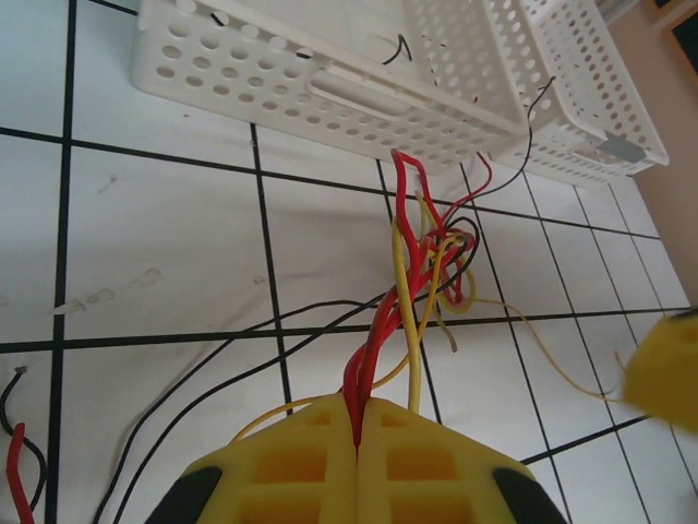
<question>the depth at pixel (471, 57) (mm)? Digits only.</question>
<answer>349</answer>
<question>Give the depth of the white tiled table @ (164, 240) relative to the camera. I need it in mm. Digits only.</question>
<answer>216</answer>
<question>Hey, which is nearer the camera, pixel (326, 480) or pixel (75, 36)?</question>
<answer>pixel (326, 480)</answer>
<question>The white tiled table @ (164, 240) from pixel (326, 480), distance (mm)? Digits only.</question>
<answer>184</answer>
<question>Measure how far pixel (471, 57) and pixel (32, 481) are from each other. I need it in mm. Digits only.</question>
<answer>381</answer>
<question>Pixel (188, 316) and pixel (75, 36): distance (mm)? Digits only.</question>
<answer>165</answer>
